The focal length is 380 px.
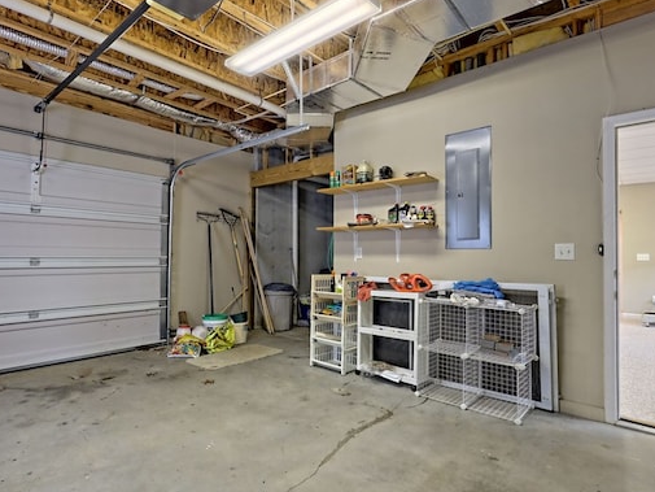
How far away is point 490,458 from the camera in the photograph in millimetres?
2264

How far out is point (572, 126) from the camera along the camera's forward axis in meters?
3.05

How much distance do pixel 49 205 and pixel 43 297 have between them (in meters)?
1.04

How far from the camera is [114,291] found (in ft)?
15.4

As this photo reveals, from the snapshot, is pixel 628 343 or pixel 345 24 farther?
pixel 628 343

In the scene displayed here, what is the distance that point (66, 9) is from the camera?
111 inches

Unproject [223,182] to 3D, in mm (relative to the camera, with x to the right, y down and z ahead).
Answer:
(-1683, -1024, 6040)

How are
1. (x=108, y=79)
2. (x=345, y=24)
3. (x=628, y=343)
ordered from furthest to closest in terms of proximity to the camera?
(x=628, y=343), (x=108, y=79), (x=345, y=24)

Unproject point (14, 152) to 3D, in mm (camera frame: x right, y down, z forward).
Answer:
(-3385, -1009, 4001)

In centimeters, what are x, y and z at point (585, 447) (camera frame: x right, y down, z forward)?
(165, 129, 242)

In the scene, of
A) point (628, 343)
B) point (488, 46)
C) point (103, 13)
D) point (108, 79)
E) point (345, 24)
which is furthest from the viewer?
point (628, 343)

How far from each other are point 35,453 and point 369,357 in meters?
2.78

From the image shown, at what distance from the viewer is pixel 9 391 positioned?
332 cm

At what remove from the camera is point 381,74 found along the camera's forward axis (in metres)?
3.42

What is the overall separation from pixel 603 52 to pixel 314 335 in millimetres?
3569

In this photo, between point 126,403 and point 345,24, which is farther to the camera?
point 126,403

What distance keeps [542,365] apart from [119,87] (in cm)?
508

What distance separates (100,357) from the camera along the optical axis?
4.48 m

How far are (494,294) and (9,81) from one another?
535 centimetres

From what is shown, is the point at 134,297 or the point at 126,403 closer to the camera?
the point at 126,403

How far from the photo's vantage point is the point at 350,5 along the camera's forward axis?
231 centimetres

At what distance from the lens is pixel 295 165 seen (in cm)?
581

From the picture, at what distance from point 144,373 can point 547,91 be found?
4.63 m
